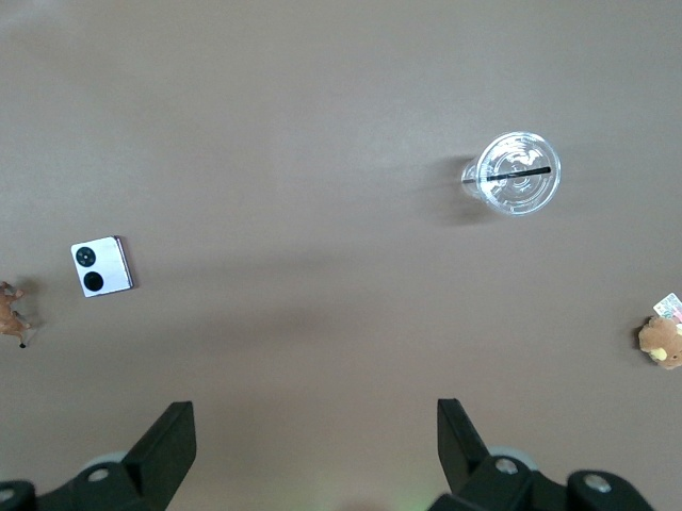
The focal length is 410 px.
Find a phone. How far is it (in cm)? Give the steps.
Position in the image: (100, 261)
Edge pixels: (94, 240), (109, 293)
Size in the image = sqrt((109 - 94)^2 + (293 - 240)^2) = 55 px
Physical size ≈ 8.5 cm
Depth = focal length * physical size / size in the image = 410 * 8.5 / 55 = 63.4 cm
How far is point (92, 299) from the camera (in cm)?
66.5
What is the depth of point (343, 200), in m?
0.63
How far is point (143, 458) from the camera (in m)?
0.11
